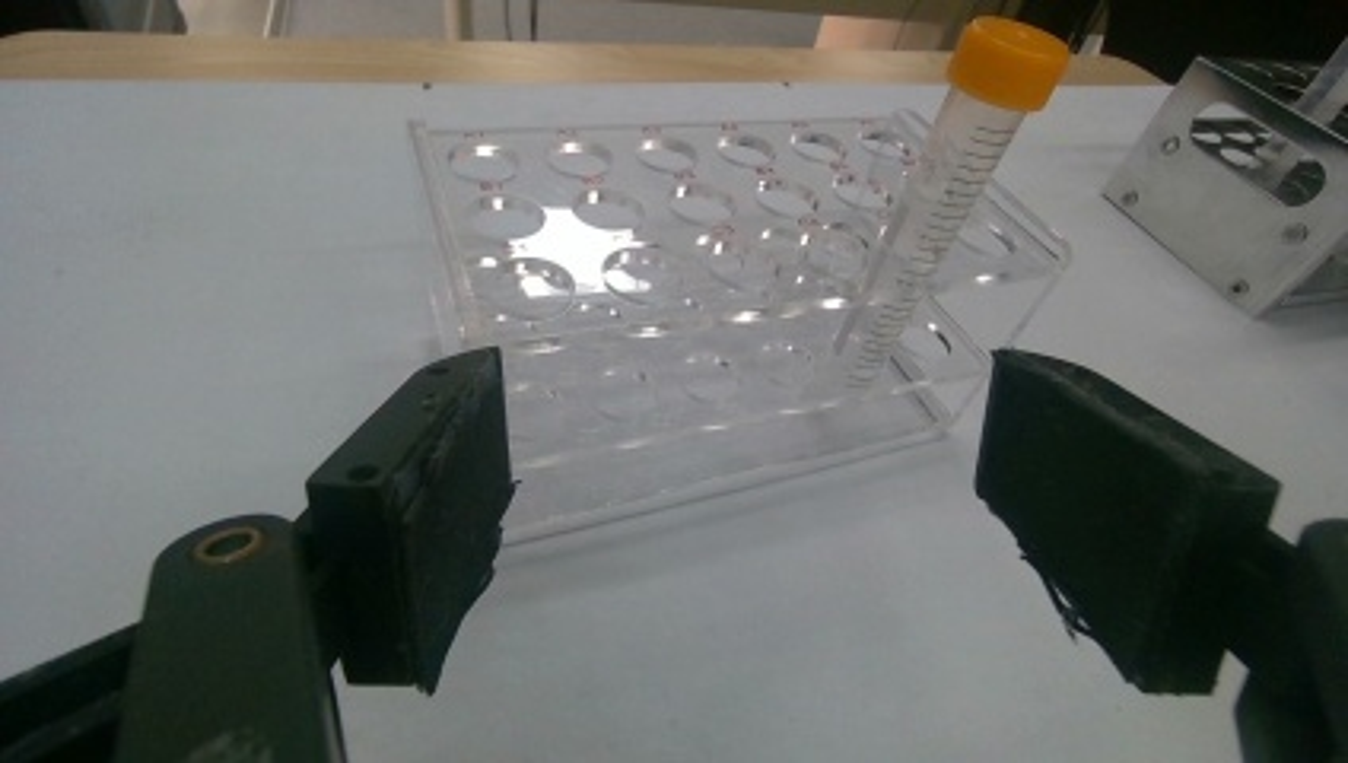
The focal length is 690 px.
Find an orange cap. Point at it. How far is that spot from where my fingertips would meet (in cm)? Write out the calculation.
Where the fingertips would meet: at (736, 420), depth ≈ 11.2 cm
Orange cap: at (1009, 61), depth ≈ 13.1 cm
Forward = object depth - fingertip depth = 13.1 - 11.2 = 1.9 cm
Right of the fingertips ≈ 5.4 cm
Down from the fingertips ≈ -6.8 cm
Total distance = √(forward² + right² + down²) = √(1.9² + 5.4² + (-6.8)²) = 8.9 cm
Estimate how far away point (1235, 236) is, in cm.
30.8
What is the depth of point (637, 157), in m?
0.180
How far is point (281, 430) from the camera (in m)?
0.187
